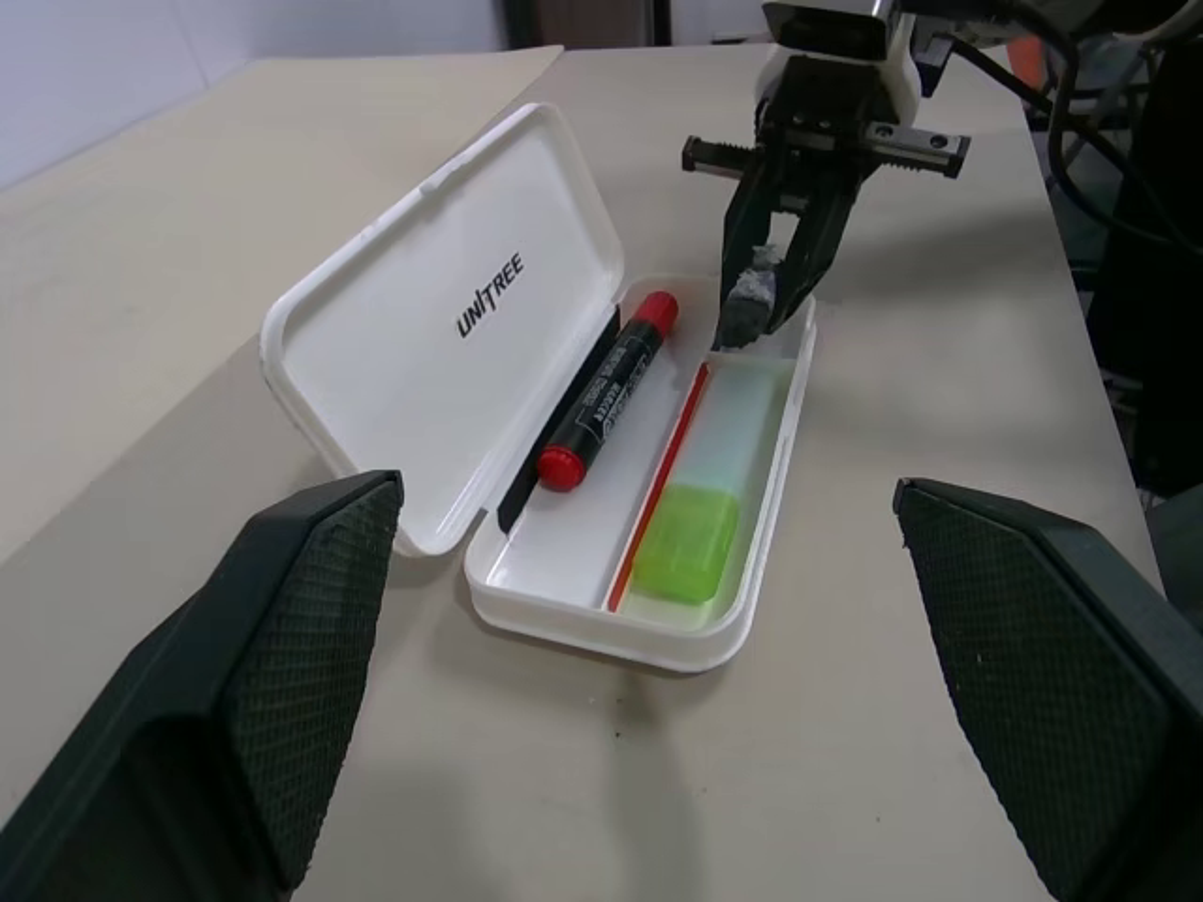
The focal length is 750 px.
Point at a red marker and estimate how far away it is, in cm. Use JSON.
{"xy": [583, 433], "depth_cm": 26.3}
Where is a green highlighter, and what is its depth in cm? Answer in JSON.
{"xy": [687, 544], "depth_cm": 22.9}
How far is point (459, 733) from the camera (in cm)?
19.8
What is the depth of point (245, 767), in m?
0.060
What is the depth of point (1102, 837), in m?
0.063
